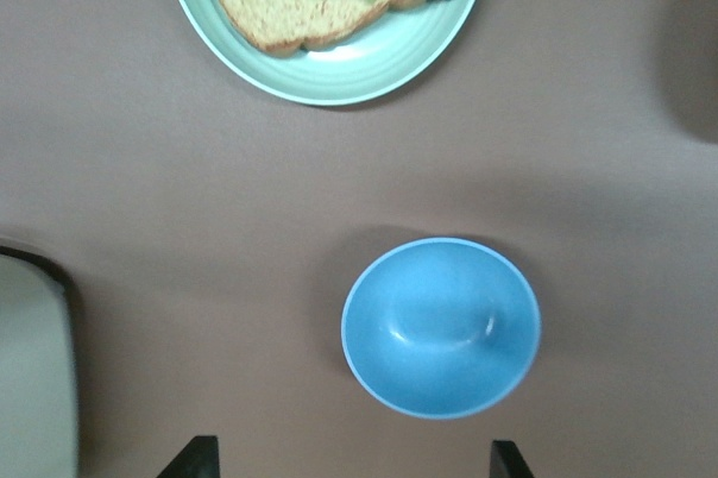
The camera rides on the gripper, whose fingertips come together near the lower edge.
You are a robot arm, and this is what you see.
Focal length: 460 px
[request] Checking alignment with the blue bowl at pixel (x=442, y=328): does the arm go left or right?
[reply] Right, no doubt.
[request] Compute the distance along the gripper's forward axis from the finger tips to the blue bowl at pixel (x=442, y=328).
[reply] The blue bowl at pixel (x=442, y=328): 20.2 centimetres.
